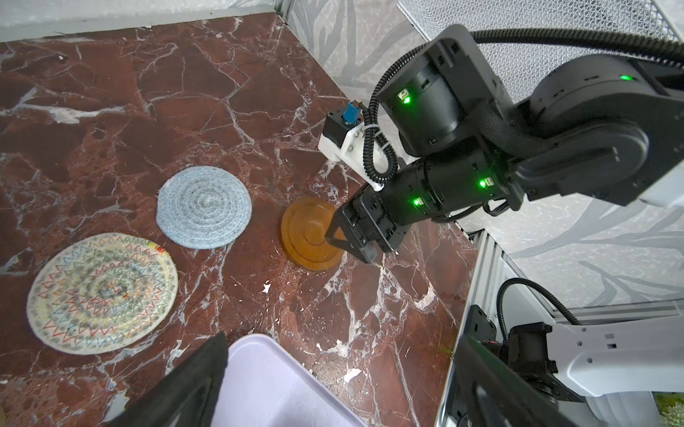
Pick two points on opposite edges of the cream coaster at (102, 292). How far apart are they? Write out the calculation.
Real size: about 10.6 cm
Opposite edges: (74, 244), (129, 344)
Apparent size = sqrt((129 - 74)^2 + (344 - 244)^2) = 114 px
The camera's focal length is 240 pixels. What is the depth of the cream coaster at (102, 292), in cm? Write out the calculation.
Depth = focal length * real size / apparent size = 240 * 10.6 / 114 = 22.3 cm
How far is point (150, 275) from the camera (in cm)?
25.1
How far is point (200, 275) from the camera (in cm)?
27.9
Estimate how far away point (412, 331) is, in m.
0.40
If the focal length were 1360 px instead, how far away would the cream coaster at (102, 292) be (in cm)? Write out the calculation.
Depth = focal length * real size / apparent size = 1360 * 10.6 / 114 = 126.5 cm
